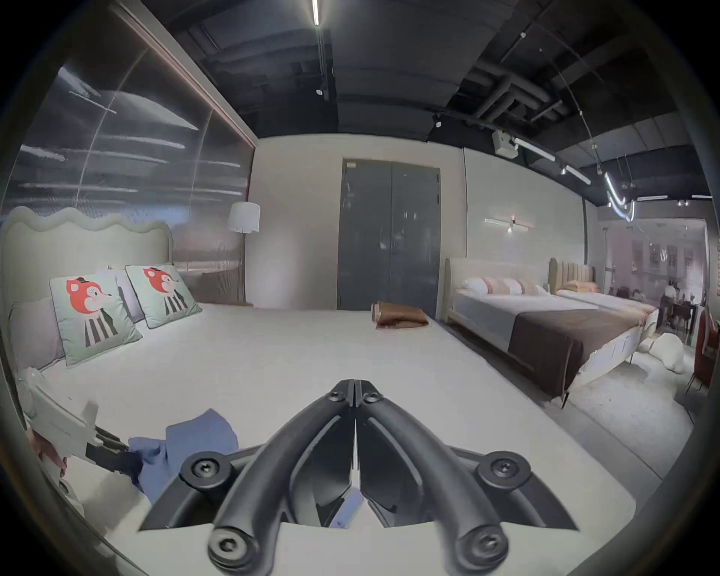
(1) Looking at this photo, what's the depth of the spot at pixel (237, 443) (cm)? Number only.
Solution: 28.0
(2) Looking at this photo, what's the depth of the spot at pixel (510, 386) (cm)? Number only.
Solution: 48.2
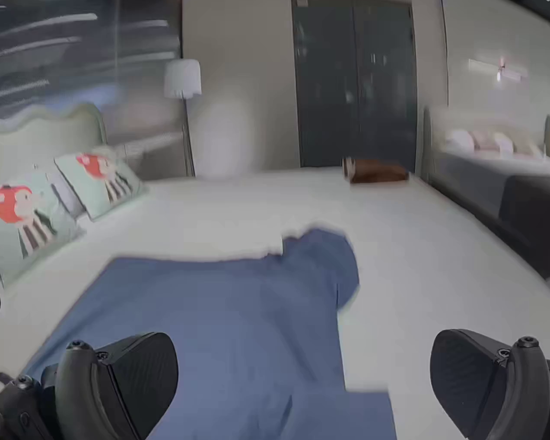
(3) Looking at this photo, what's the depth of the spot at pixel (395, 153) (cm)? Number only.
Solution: 268.2
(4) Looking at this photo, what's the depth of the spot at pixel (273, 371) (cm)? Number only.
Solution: 28.2
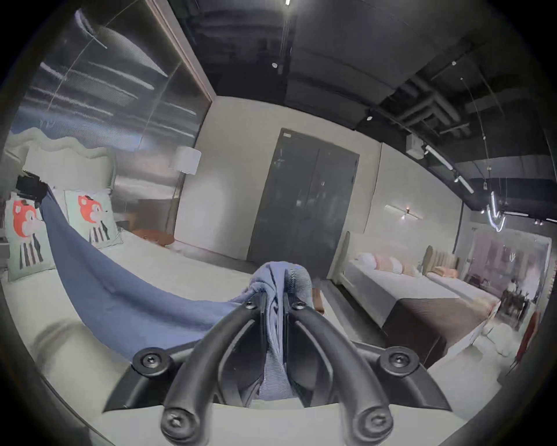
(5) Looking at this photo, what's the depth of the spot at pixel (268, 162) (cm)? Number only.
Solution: 251.4
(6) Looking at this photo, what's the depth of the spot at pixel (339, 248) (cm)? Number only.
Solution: 272.1
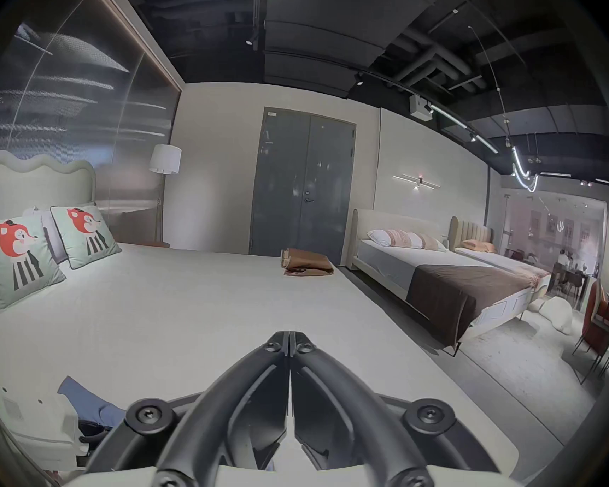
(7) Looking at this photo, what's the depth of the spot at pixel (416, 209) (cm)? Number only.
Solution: 329.8
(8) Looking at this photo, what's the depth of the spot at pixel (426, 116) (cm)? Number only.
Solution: 284.0
